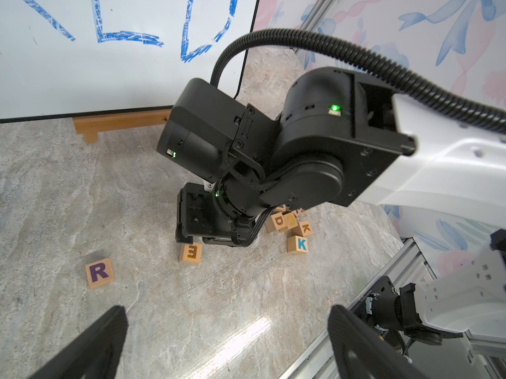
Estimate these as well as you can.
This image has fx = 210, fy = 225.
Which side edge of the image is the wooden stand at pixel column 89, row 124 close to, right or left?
left
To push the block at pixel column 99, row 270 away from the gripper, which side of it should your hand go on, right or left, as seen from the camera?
right
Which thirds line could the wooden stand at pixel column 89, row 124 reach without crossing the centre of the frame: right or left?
left
